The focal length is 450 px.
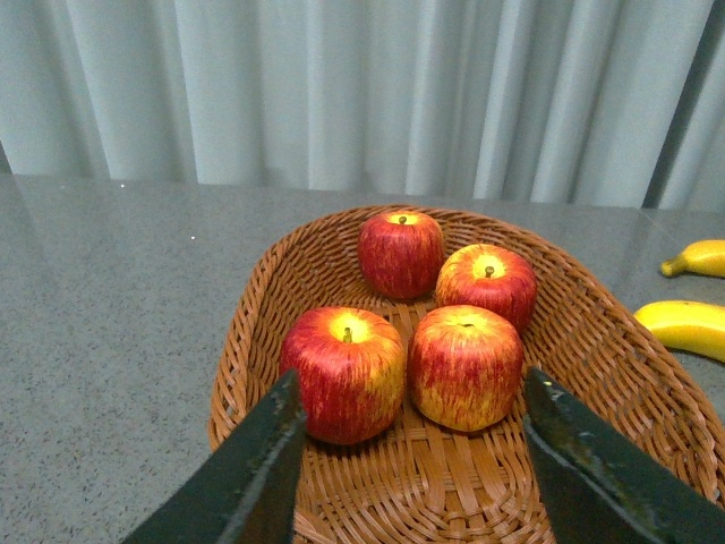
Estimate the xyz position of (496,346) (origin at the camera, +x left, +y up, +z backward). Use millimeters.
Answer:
(-71, -35, -238)

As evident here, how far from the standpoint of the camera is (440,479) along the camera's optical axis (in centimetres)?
23.5

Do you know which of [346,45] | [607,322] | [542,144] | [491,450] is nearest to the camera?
[491,450]

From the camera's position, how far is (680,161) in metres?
0.62

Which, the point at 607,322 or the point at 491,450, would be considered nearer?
the point at 491,450

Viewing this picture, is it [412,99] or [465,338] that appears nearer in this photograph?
[465,338]

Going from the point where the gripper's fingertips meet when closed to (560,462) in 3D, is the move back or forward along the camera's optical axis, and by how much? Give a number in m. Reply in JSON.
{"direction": "back", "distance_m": 0.019}

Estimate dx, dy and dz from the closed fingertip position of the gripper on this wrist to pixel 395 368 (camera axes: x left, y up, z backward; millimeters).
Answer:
(-8, -24, -126)

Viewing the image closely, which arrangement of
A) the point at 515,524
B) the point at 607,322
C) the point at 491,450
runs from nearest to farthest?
the point at 515,524 < the point at 491,450 < the point at 607,322

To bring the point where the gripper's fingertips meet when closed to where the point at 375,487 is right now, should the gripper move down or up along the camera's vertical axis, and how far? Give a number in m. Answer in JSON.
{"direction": "down", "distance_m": 0.085}

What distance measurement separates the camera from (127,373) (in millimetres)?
314

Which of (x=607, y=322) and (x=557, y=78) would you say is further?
(x=557, y=78)

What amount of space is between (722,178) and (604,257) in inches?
11.55

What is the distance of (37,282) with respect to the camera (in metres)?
0.41

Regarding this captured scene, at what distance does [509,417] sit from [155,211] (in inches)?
19.25

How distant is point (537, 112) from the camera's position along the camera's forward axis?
0.62 m

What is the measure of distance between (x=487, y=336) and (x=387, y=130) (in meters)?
0.47

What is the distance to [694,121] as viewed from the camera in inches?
23.21

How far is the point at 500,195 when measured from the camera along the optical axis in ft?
2.19

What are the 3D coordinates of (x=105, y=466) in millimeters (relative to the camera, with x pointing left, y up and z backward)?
(143, -104, -249)

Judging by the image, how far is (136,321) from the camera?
0.37 m

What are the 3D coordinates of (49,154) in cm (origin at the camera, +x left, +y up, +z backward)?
(46.5, 18.4, -66.5)

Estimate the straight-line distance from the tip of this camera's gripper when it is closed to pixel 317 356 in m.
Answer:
0.12

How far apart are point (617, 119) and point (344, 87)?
0.37 metres

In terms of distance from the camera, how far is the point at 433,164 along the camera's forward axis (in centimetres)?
64.2

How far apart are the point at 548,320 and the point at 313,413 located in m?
0.20

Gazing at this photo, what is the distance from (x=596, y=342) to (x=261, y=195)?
0.48 meters
